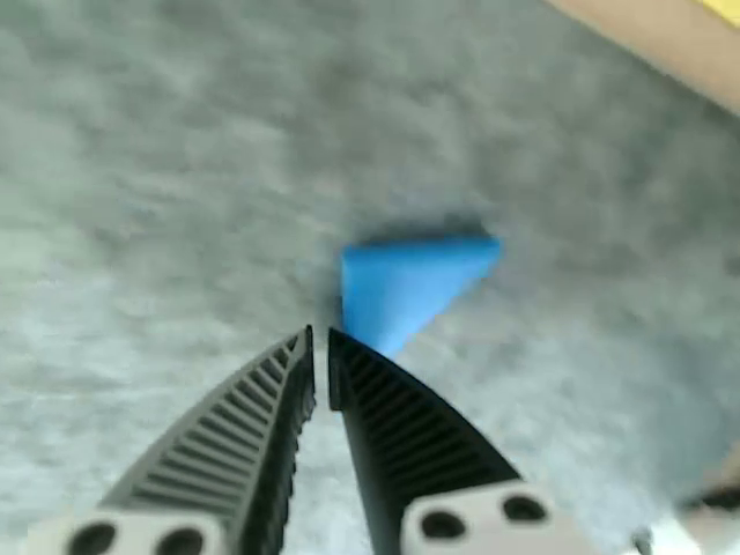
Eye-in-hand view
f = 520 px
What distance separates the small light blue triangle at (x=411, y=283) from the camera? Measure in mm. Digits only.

116

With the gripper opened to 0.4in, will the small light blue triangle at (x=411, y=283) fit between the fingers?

nope

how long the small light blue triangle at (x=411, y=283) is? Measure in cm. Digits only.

3.6

